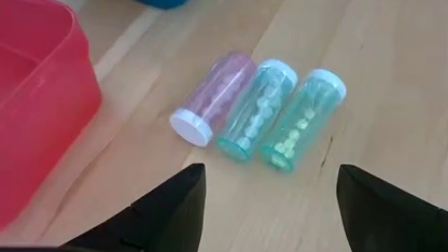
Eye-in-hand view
Query: The pale round cap at <191, 127> is not as close as the teal-tinted bottle at <318, 98> to which side edge of the photo, right or left?
Result: right
Query: On a mirror-reversed display of this view, which side of the pale round cap at <191, 127> would the teal-tinted bottle at <318, 98> show up on, right or left?
Result: left
